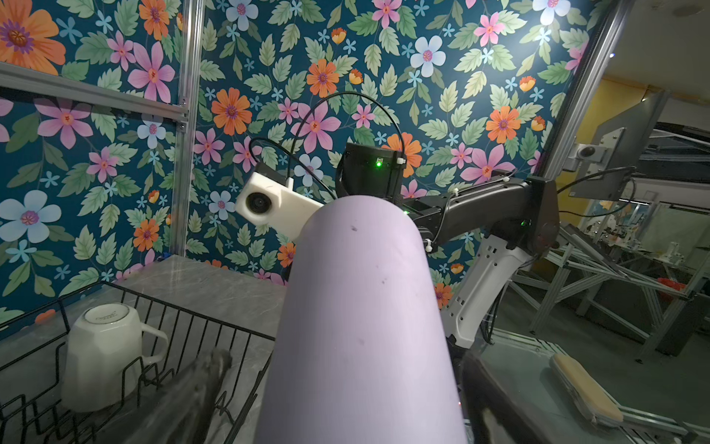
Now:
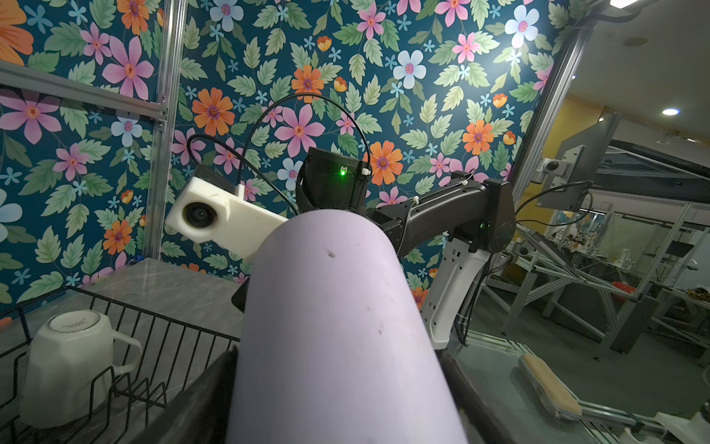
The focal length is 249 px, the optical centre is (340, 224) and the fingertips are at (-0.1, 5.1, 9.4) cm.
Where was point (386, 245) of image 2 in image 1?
[407, 225]
